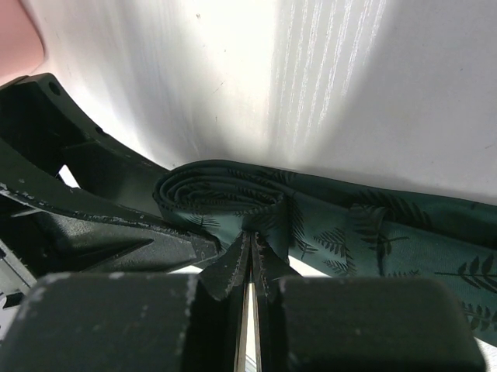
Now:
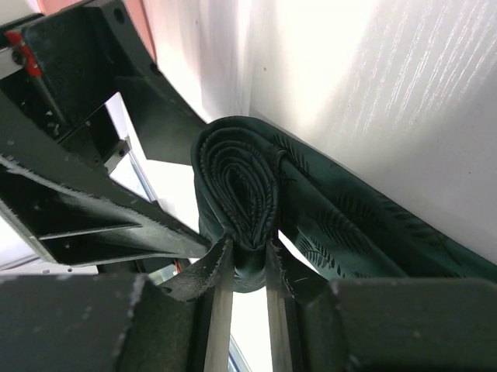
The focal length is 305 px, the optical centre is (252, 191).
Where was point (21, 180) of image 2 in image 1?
moved
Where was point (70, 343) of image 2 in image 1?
on the gripper
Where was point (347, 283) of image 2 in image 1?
on the gripper
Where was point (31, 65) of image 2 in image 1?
out of view
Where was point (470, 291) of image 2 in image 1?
on the gripper
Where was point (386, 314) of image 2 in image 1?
on the gripper
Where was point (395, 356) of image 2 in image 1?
on the gripper
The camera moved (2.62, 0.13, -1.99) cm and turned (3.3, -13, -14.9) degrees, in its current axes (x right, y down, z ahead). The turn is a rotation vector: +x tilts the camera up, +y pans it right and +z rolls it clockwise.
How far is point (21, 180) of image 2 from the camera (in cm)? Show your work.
In image 1: it moved, so can't triangulate
Estimated depth ≈ 13.6 cm
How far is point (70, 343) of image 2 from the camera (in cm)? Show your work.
In image 1: it moves with the camera, so can't triangulate
Estimated depth ≈ 3.5 cm
